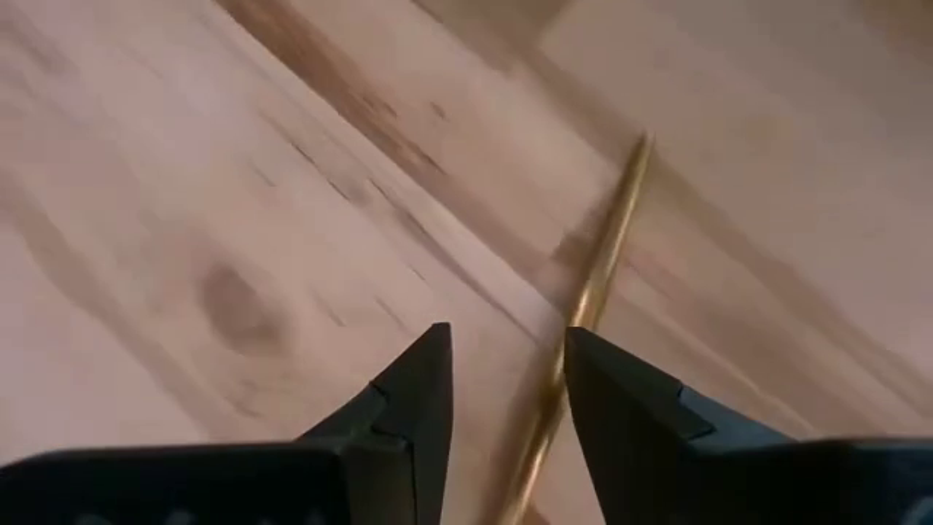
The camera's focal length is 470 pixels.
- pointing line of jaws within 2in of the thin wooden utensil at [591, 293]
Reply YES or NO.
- YES
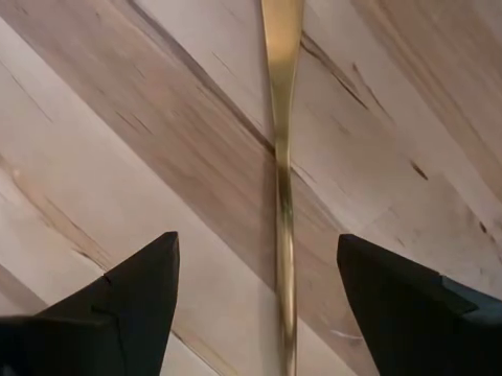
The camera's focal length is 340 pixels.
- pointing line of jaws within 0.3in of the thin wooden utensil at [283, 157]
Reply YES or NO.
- NO
